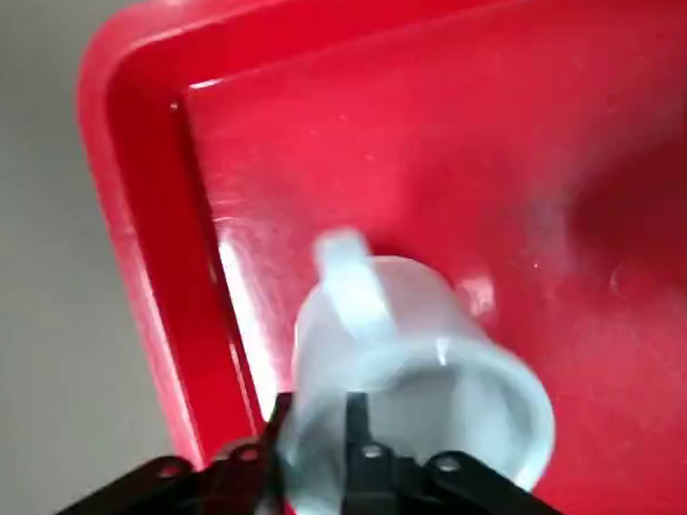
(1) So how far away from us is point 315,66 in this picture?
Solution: Estimated at 175 mm.
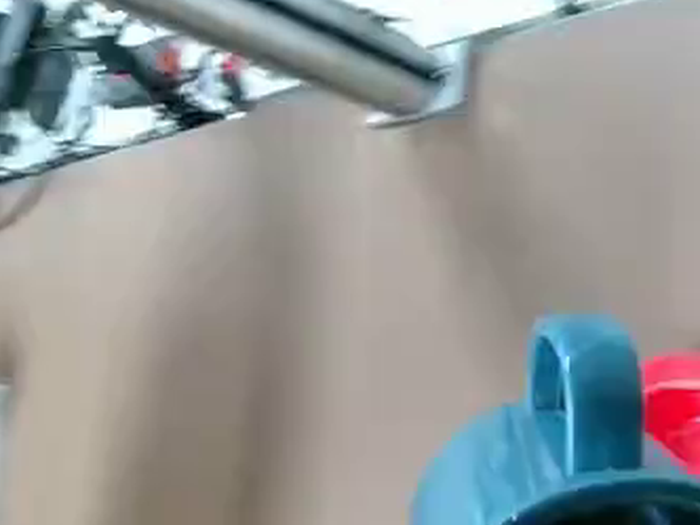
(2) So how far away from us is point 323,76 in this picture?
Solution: Estimated at 461 mm.
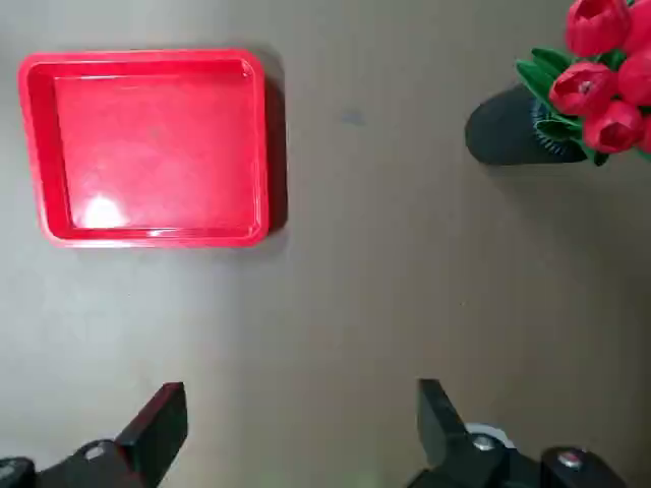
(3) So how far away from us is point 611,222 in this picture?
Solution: Estimated at 571 mm.
